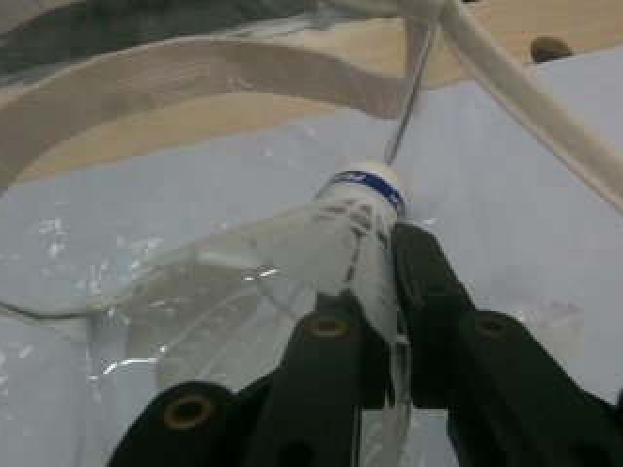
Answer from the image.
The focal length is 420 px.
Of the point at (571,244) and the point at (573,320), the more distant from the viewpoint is the point at (571,244).
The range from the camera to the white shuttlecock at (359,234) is 11.0 cm.
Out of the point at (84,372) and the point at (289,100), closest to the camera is the point at (84,372).
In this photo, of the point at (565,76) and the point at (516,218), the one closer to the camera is the point at (516,218).
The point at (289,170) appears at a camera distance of 32.6 cm.
